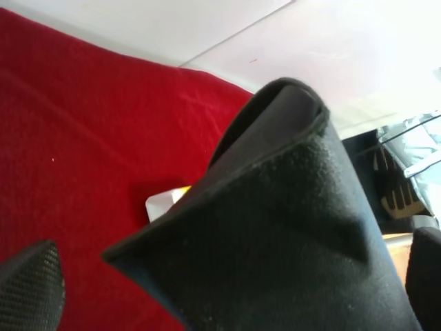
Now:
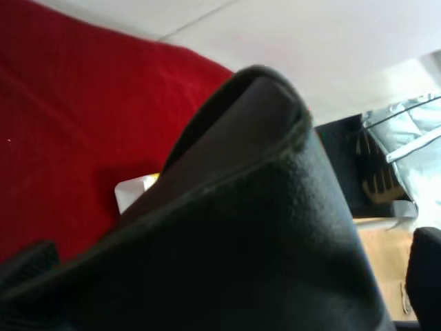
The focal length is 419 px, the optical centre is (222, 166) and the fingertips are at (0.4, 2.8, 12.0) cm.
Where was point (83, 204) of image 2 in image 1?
[118, 216]
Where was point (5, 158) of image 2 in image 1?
[50, 176]
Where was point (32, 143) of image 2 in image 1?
[72, 161]
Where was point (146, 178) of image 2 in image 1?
[174, 191]
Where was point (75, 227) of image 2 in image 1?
[112, 237]
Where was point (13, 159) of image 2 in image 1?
[56, 176]
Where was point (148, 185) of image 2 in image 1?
[176, 196]
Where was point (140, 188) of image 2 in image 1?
[168, 200]
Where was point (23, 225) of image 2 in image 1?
[67, 235]
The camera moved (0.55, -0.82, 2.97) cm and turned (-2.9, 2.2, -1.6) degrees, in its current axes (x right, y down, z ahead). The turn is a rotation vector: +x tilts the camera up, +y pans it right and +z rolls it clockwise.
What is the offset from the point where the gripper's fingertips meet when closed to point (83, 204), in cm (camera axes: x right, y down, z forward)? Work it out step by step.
Same point in image 1: (118, 216)
Lens distortion: small
With the camera's turn undone = (118, 216) rotated by (2.9, -2.2, 1.6) degrees = (100, 192)
Disparity in x = 100 - 83 = 17 px
Pixels from centre = 100 - 222 = -122 px
Depth = (focal length · move right - pixels from centre · move ahead) / disparity = (419 · 0.55 - (-122) · 2.97) / 17 = (230.45 - (-362.34)) / 17 = 592.79 / 17 = 34.9 cm
Right of the camera = (x - centre x) · depth / focal length = (83 - 222) · 34.9 / 419 = -11.6 cm
Down from the camera = (y - centre y) · depth / focal length = (204 - 166) · 34.9 / 419 = 3.2 cm
From the fingertips = (right, down, depth) - fingertips = (-11.6, 3.2, 34.9) - (0.4, 2.8, 12.0) = (-12.0, 0.4, 22.9) cm
If I closed now, would that point be between the fingertips? no
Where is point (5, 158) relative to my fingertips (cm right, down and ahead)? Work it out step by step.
Same point in image 1: (50, 176)
Lens distortion: small
With the camera's turn undone = (50, 176) rotated by (2.9, -2.2, 1.6) degrees = (31, 150)
Disparity in x = 31 - 5 = 26 px
Pixels from centre = 31 - 222 = -191 px
Depth = (focal length · move right - pixels from centre · move ahead) / disparity = (419 · 0.55 - (-191) · 2.97) / 26 = (230.45 - (-567.27)) / 26 = 797.72 / 26 = 30.7 cm
Right of the camera ≈ -15.7 cm
Down from the camera ≈ -0.5 cm
From the fingertips = (right, down, depth) - fingertips = (-15.7, -0.5, 30.7) - (0.4, 2.8, 12.0) = (-16.1, -3.3, 18.7) cm
If I closed now, would that point be between the fingertips? no
